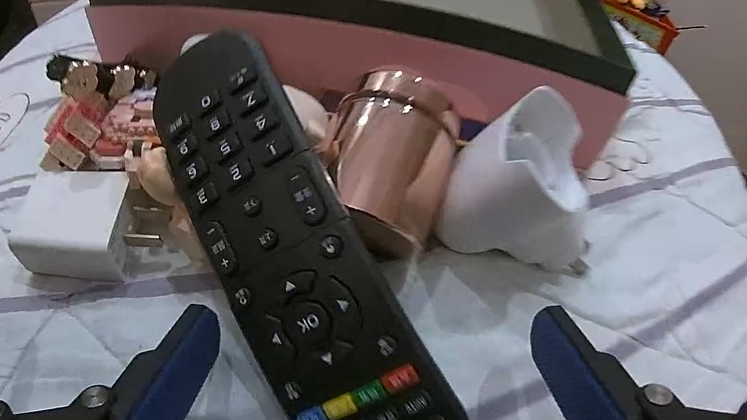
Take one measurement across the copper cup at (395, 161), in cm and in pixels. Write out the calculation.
Real span ≈ 4.2 cm
Edge pixels: (327, 144), (449, 175)
Span in the image = √((449 − 327)² + (175 − 144)²) = 126 px
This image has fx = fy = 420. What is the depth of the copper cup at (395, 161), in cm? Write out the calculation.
Depth = focal length × real span ÷ span in the image = 420 × 4.2 ÷ 126 = 14.0 cm
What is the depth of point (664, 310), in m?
0.140
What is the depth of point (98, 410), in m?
0.060
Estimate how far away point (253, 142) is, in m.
0.114
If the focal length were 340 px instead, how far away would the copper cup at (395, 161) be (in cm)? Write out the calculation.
Depth = focal length × real span ÷ span in the image = 340 × 4.2 ÷ 126 = 11.3 cm
